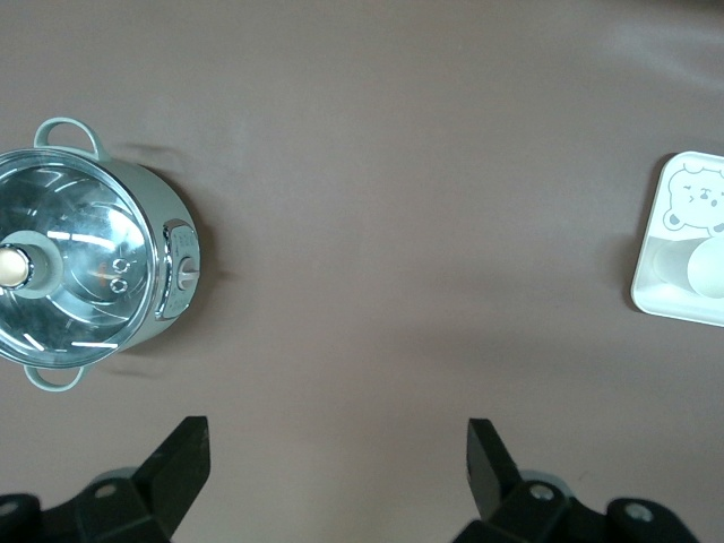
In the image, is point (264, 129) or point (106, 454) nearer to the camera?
point (264, 129)

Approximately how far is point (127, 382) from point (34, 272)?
26.3cm

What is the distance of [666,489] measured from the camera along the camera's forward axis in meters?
0.640

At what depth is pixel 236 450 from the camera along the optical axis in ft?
2.108

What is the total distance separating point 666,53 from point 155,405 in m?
0.851

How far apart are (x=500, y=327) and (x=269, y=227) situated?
1.146ft

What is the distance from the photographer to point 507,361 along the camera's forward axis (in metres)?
0.620

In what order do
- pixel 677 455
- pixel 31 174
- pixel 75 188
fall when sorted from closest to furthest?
pixel 31 174
pixel 75 188
pixel 677 455

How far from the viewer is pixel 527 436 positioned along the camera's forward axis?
0.633 m

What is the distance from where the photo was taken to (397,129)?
58.4 centimetres

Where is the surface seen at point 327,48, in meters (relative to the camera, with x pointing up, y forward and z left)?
(0.300, 0.572, 0.050)

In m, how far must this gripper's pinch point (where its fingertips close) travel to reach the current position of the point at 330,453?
0.517

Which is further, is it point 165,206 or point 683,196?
point 683,196

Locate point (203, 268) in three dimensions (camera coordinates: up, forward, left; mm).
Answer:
(11, 610, 227)

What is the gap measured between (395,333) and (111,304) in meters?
0.369

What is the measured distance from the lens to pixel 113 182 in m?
0.461

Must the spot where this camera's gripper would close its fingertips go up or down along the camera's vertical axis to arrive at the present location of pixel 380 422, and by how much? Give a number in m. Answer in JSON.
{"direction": "down", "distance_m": 0.149}

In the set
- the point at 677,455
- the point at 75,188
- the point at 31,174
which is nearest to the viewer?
the point at 31,174

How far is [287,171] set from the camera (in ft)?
1.944

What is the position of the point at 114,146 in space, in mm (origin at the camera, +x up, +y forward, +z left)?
(176, 590, 340)

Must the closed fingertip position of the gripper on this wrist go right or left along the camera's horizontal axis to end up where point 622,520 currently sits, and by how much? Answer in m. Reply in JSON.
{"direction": "right", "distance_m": 0.065}

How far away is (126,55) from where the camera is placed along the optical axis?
576 mm

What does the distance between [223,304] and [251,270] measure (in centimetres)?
6.4

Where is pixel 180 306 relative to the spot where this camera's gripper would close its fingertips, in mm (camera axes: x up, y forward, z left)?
(25, 381, 220)

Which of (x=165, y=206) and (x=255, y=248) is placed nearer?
(x=165, y=206)

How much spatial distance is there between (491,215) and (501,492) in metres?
0.521

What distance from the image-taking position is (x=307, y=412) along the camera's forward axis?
634 mm
